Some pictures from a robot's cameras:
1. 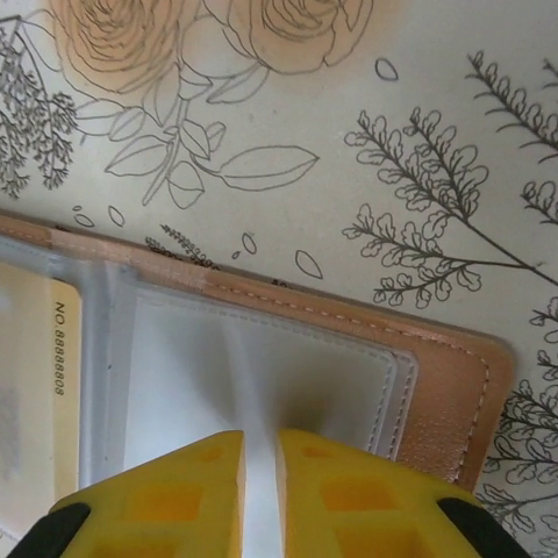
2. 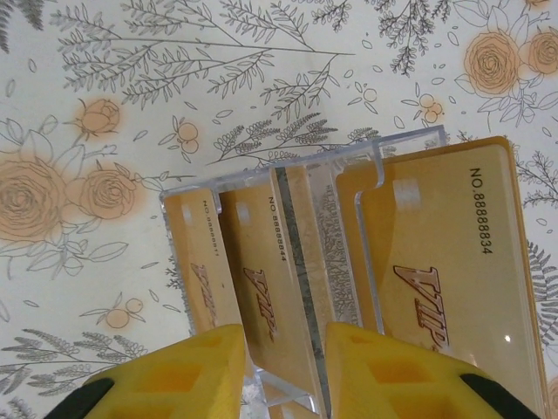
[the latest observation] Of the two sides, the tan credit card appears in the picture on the right.
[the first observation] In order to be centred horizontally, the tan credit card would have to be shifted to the right.
